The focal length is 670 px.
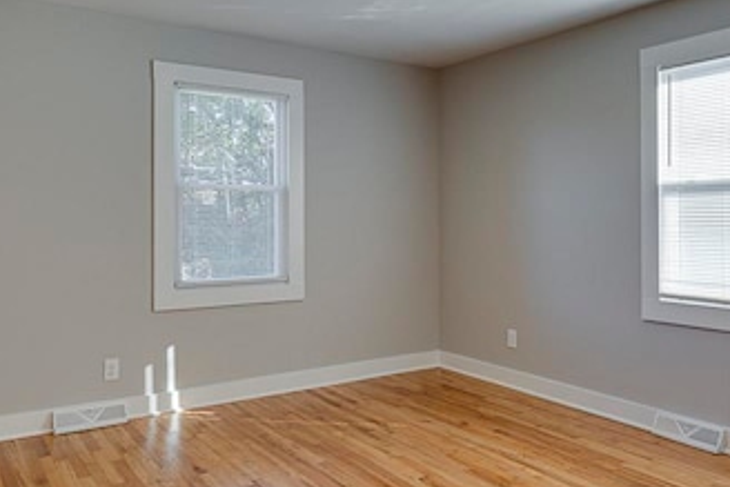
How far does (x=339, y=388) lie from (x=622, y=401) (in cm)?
202

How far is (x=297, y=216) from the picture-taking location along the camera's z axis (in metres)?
4.93

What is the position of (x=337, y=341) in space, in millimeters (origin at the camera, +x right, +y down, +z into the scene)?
(-188, 736, 5171)

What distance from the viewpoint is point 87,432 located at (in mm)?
4143

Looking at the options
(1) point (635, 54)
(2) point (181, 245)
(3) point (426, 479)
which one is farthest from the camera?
(2) point (181, 245)

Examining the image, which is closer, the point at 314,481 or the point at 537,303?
the point at 314,481

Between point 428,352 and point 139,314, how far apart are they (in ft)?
7.60

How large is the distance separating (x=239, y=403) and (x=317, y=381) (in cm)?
63

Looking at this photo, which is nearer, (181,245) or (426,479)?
(426,479)

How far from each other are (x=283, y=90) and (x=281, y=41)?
0.34 metres

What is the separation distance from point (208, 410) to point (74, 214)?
1470mm

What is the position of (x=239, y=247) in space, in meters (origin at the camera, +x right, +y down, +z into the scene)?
(-0.85, 0.03, 4.81)

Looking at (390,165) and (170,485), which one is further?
(390,165)

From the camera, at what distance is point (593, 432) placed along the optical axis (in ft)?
12.5

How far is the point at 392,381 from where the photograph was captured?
5.15 m

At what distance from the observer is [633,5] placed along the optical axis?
3773 mm

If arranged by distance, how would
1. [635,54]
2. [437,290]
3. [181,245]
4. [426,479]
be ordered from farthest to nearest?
[437,290] > [181,245] > [635,54] > [426,479]

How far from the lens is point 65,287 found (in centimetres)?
423

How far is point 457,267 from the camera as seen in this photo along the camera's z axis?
546cm

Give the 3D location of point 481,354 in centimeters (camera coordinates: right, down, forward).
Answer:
(93, 87, 520)

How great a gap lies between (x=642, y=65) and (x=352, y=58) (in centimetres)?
223

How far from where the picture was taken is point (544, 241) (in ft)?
15.1

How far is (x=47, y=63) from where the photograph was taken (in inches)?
163
